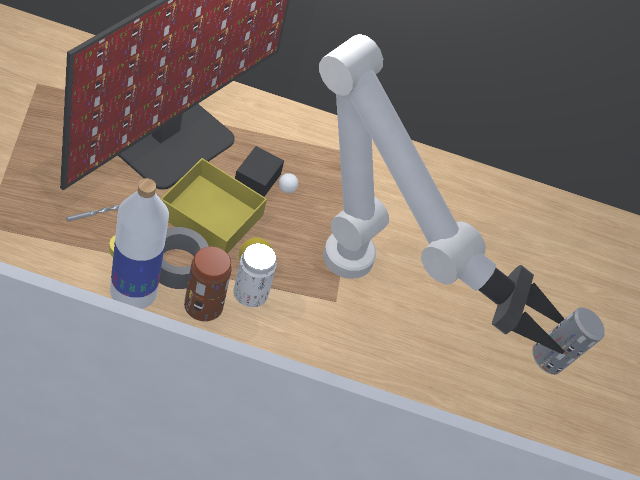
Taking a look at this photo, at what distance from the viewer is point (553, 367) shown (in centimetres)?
242.4

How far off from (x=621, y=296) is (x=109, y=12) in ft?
4.212

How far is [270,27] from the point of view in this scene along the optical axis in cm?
282.6

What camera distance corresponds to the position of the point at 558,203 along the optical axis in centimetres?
292.2

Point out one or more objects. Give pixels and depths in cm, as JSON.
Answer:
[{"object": "box", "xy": [260, 170], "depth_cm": 276.9}, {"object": "bin", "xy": [214, 205], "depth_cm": 275.1}]

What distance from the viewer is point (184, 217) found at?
2669mm

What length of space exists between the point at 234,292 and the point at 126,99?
1.344 ft

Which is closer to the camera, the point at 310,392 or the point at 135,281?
the point at 310,392

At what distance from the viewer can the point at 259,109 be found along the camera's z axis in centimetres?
293.1

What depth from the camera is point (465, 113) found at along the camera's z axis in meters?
3.069

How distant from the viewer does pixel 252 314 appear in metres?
2.617

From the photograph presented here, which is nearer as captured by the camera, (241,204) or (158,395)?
(158,395)

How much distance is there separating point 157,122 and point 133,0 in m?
0.478

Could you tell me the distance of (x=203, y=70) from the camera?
2726mm

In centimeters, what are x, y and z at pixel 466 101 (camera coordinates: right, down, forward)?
(31.8, -30.1, 304.1)

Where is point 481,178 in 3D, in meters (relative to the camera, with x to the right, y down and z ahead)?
(0.338, -0.129, 2.926)

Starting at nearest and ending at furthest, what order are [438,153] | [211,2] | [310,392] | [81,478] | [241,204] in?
[310,392] → [81,478] → [211,2] → [241,204] → [438,153]

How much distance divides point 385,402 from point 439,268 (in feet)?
1.422
